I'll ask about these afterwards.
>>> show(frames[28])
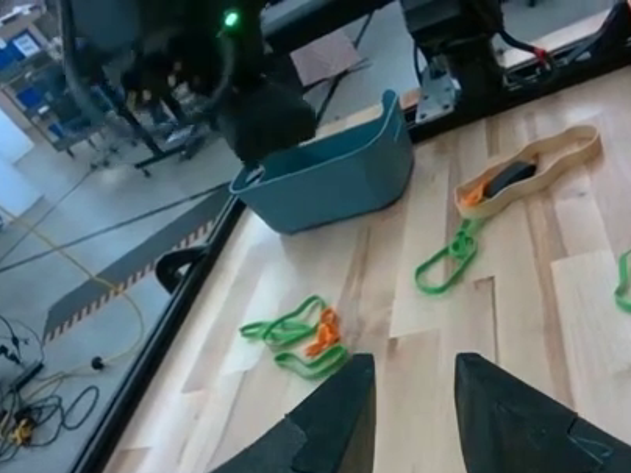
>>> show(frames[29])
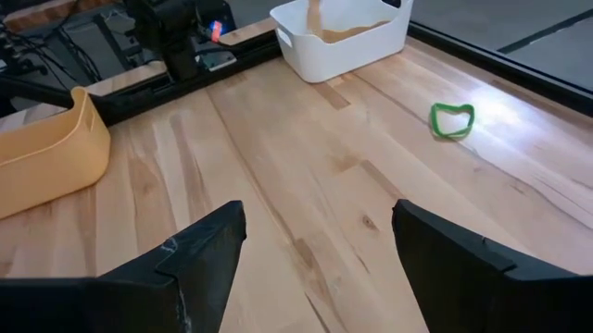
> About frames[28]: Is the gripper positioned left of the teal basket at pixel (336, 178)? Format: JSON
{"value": false}
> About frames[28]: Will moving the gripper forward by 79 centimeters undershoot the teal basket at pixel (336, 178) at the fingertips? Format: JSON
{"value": false}
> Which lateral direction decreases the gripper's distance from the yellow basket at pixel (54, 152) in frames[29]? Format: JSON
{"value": "left"}
